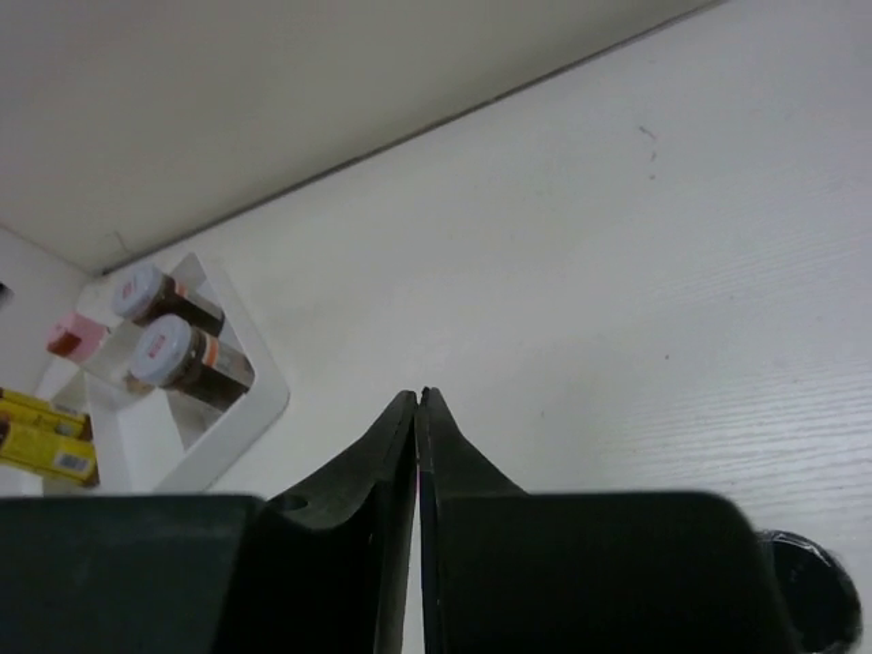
**gripper aperture needed for the pink cap (cm)? No need to be exact.**
roughly 5 cm

